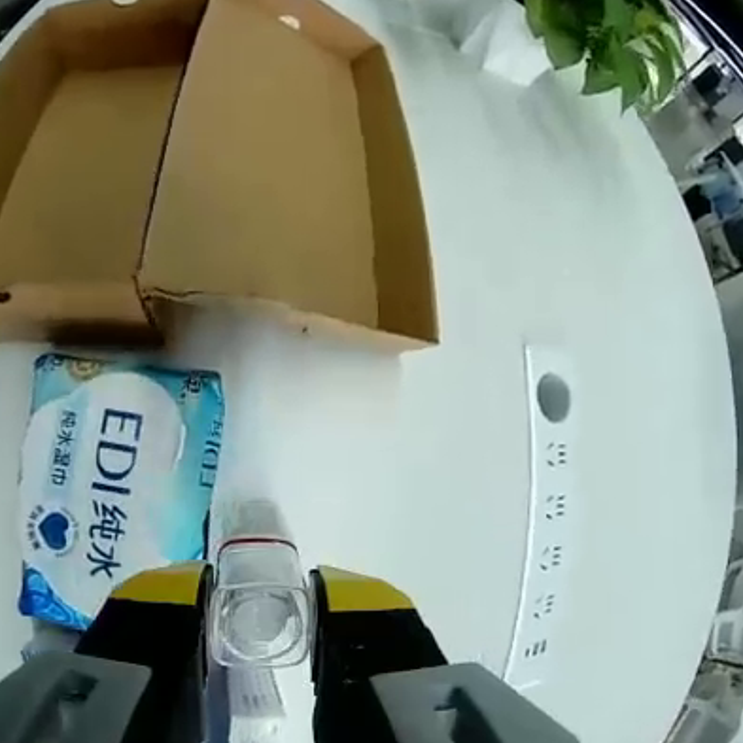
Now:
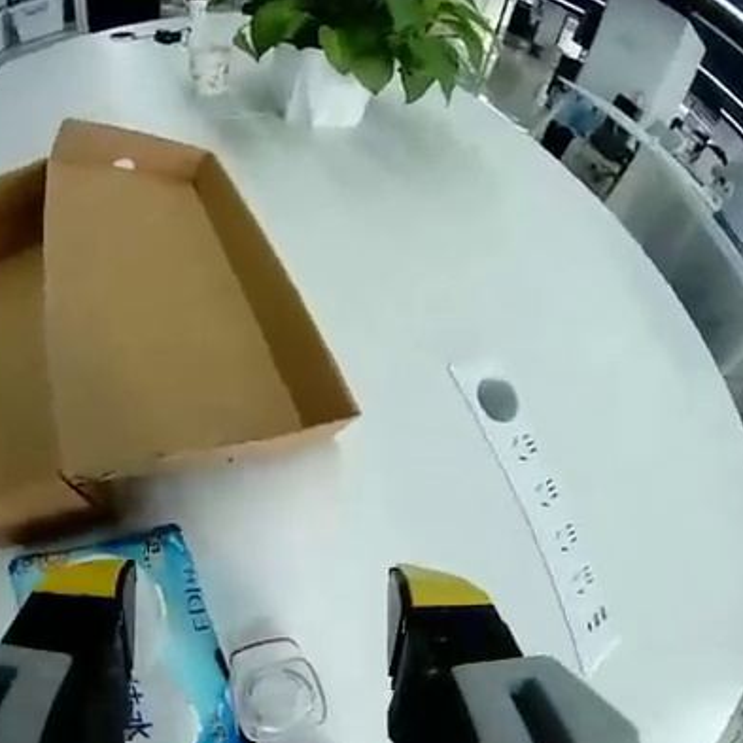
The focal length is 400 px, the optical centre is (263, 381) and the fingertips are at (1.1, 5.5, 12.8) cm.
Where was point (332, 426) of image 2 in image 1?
[407, 341]
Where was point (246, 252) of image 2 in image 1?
[384, 149]
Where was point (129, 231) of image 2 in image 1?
[278, 81]
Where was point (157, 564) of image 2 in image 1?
[191, 404]
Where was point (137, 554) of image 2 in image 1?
[174, 388]
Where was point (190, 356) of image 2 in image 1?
[299, 217]
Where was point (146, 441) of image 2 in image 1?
[233, 277]
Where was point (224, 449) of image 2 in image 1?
[304, 315]
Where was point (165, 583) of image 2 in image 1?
[191, 426]
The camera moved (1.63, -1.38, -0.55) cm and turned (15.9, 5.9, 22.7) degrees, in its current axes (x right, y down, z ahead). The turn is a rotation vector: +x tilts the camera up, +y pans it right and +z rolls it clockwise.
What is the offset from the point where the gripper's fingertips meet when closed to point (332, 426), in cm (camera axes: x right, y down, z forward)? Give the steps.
Same point in image 1: (407, 341)
Lens distortion: too large to triangulate
Depth by eye ≈ 22.1 cm
Right of the camera = (x - centre x) * depth / focal length = (332 - 263) * 22.1 / 400 = 3.8 cm
Down from the camera = (y - centre y) * depth / focal length = (426 - 381) * 22.1 / 400 = 2.5 cm
Offset = (right, down, depth) - fingertips = (3.8, 2.5, 22.1) - (1.1, 5.5, 12.8) = (2.7, -3.0, 9.3) cm
Would the fingertips close on that exact spot? no
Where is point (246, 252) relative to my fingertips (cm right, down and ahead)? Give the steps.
Same point in image 1: (384, 149)
Lens distortion: too large to triangulate
Depth by eye ≈ 30.4 cm
Right of the camera ≈ -1.3 cm
Down from the camera ≈ -10.2 cm
Offset = (right, down, depth) - fingertips = (-1.3, -10.2, 30.4) - (1.1, 5.5, 12.8) = (-2.4, -15.7, 17.6) cm
Would the fingertips close on that exact spot? no
